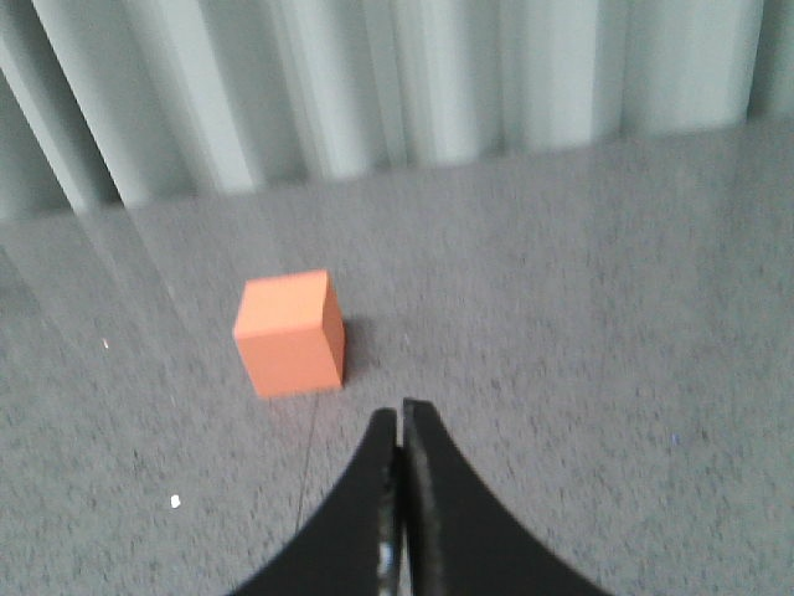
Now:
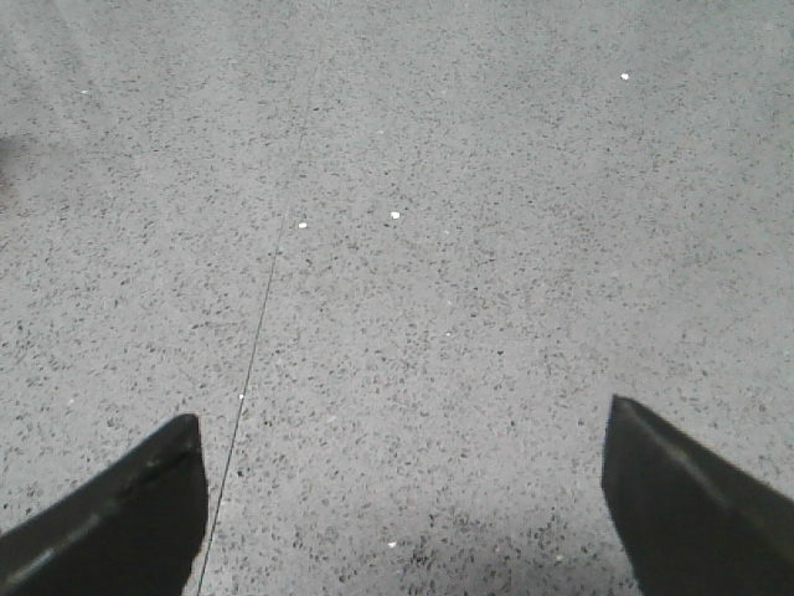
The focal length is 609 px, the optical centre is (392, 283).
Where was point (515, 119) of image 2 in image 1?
[491, 262]
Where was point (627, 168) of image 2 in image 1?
[580, 282]
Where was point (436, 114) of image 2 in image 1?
[430, 267]
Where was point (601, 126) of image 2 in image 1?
[556, 256]
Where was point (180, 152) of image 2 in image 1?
hidden
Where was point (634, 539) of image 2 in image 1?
on the gripper
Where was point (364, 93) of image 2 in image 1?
[375, 261]
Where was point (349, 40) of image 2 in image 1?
[361, 227]
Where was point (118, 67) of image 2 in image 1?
[194, 272]
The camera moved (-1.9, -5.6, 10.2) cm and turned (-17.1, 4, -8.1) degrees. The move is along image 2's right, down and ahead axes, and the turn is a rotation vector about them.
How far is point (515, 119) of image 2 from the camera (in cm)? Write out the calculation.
Match in image 1: (491, 262)
Lens distortion: small
With the camera's turn undone = (491, 262) rotated by (17.1, -4, 8.1) degrees = (467, 86)
Shift in x = 467 - 515 = -48 px
Pixels from centre = 467 - 392 = 75 px
Depth = (focal length * move right - pixels from centre * move ahead) / shift = (609 * (-1.9) - 75 * 10.2) / (-48) = (-1157.1 - 765) / (-48) = -1922.1 / (-48) = 40.0 cm
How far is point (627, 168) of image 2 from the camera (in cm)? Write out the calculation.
Match in image 1: (580, 282)
Lens distortion: small
With the camera's turn undone = (580, 282) rotated by (17.1, -4, 8.1) degrees = (552, 122)
Shift in x = 552 - 627 = -75 px
Pixels from centre = 552 - 392 = 160 px
Depth = (focal length * move right - pixels from centre * move ahead) / shift = (609 * (-1.9) - 160 * 10.2) / (-75) = (-1157.1 - 1632) / (-75) = -2789.1 / (-75) = 37.2 cm
